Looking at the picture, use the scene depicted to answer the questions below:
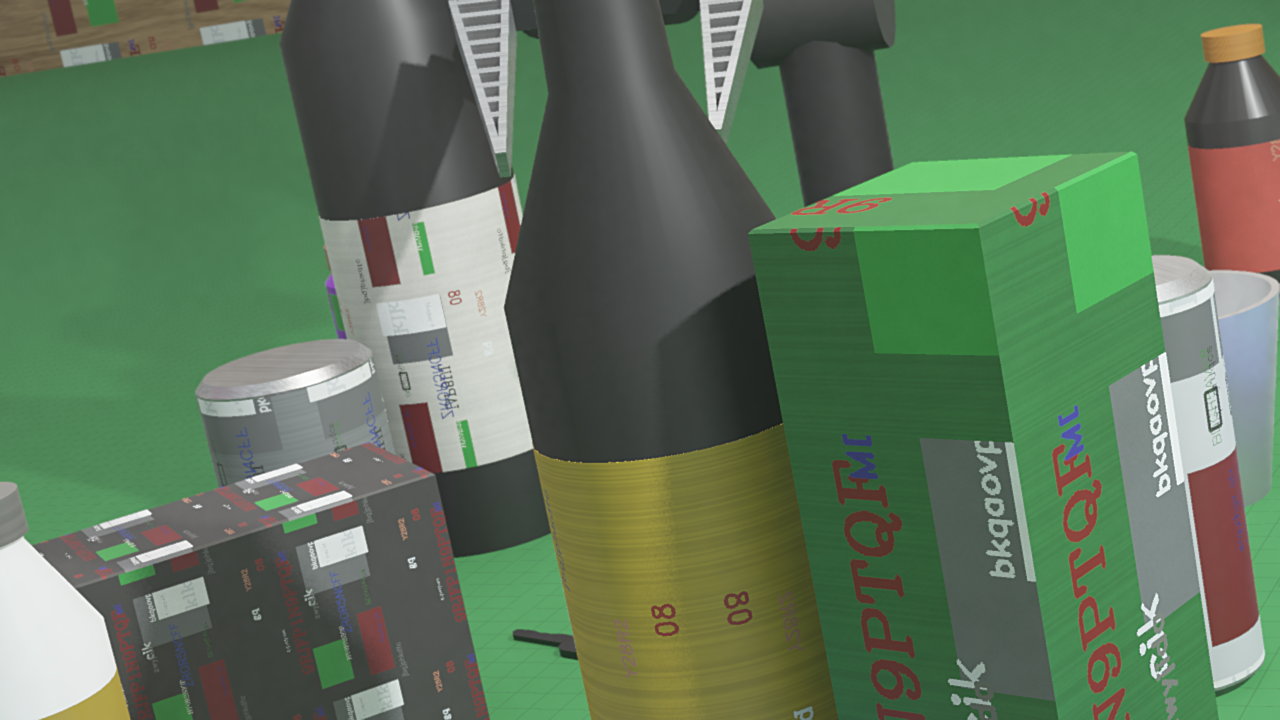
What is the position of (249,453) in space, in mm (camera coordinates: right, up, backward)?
(-157, -37, -921)

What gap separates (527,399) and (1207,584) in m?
0.25

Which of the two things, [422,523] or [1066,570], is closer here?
[1066,570]

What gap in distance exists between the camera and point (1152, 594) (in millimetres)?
531

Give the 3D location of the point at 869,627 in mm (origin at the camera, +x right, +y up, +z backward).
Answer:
(53, -62, -532)

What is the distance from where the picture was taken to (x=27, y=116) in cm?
384.9

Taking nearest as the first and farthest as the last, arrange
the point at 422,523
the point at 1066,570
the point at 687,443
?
1. the point at 1066,570
2. the point at 687,443
3. the point at 422,523

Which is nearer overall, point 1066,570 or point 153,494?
point 1066,570

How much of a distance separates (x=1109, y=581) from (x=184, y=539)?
0.35 m

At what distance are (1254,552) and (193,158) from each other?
208.4cm

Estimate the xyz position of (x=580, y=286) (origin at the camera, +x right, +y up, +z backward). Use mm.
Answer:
(-14, 18, -551)

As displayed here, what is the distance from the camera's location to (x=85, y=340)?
1710mm

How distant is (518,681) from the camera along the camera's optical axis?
0.85 metres

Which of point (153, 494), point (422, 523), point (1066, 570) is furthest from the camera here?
point (153, 494)

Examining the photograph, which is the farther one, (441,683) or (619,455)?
(441,683)

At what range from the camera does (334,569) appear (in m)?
0.76

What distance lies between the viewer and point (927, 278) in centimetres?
49.0

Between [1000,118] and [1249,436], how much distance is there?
103.7cm

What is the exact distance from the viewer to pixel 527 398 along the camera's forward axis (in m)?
0.58

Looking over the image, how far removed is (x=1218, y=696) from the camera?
719mm

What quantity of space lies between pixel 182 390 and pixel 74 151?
173.9 centimetres

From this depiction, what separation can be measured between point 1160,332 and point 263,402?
0.47m

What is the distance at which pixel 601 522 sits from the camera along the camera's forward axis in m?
0.56
